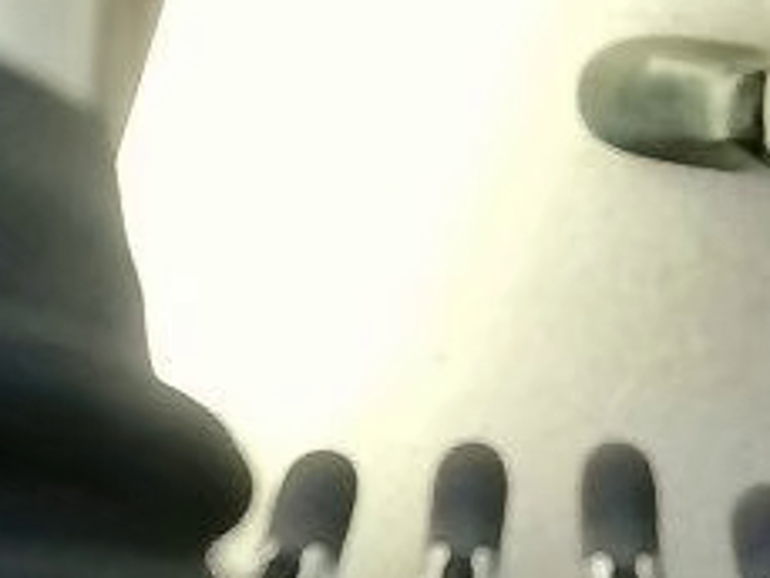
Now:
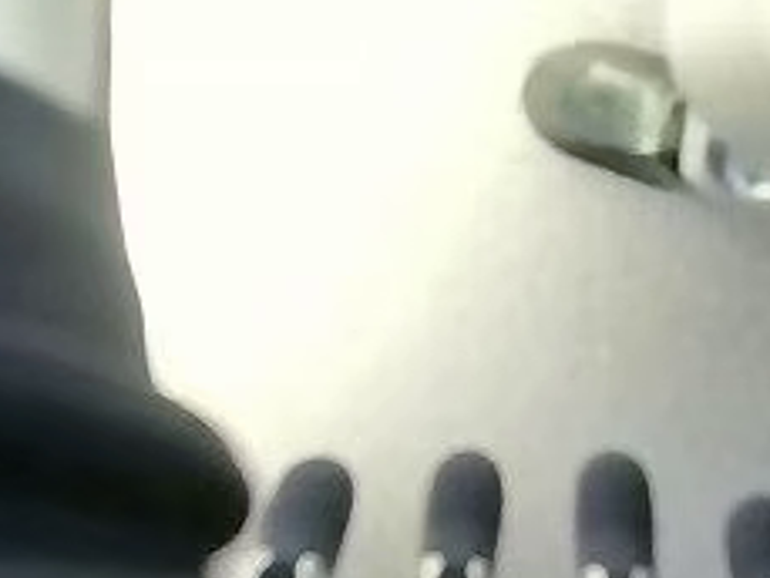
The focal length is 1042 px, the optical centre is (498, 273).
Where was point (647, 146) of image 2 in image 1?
[717, 132]
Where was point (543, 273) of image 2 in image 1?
[625, 273]
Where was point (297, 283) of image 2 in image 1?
[381, 320]
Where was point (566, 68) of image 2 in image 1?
[620, 67]
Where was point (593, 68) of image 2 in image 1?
[649, 63]
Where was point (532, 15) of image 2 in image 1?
[577, 16]
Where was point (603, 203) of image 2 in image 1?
[676, 193]
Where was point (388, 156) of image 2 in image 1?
[453, 179]
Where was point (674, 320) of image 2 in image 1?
[764, 300]
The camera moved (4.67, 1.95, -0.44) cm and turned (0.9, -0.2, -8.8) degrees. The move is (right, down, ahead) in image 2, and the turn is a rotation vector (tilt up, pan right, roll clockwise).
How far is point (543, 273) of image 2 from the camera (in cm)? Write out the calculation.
In image 1: (625, 273)
Lens distortion: small
Without the rotation = (625, 273) rotated by (-0.9, 0.2, 8.8) degrees = (626, 309)
Parallax in x = 626 - 543 = 83 px
Pixels from centre = 626 - 498 = 128 px
Depth = (focal length * move right - pixels from centre * move ahead) / parallax = (1042 * 4.67 - 128 * (-0.44)) / 83 = (4866.14 - (-56.32)) / 83 = 4922.46 / 83 = 59.3 cm
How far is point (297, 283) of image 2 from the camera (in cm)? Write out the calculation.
In image 1: (381, 320)
Lens distortion: small
Without the rotation = (381, 320) rotated by (-0.9, 0.2, 8.8) degrees = (378, 318)
Parallax in x = 378 - 297 = 81 px
Pixels from centre = 378 - 498 = -120 px
Depth = (focal length * move right - pixels from centre * move ahead) / parallax = (1042 * 4.67 - (-120) * (-0.44)) / 81 = (4866.14 - 52.8) / 81 = 4813.34 / 81 = 59.4 cm
